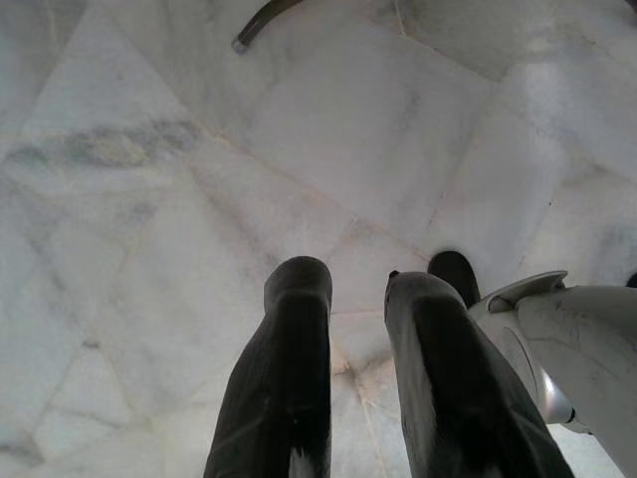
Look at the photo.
Estimate the camera's range to the pale tiled floor @ (x=149, y=200). -> approx. 26.9 inches
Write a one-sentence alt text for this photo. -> A downward view past two dark gripper fingers onto a pale, veined stone floor, with a light-coloured machine part at the lower right.
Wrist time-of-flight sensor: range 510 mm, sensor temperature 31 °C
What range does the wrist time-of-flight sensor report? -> 510 mm
Figure out whether the spot at (x=83, y=130) or the spot at (x=534, y=213) is nearer the camera. -> the spot at (x=534, y=213)
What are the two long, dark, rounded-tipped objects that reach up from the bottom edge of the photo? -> They look like the two fingers of the gripper.
does the spot at (x=137, y=94) sit further than 61 inches away from the lens
Return a boolean. -> false
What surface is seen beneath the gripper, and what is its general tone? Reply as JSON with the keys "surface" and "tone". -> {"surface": "marble-like stone floor", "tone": "pale grey"}
How far does the camera sit from the spot at (x=366, y=245)? -> approx. 24.7 inches
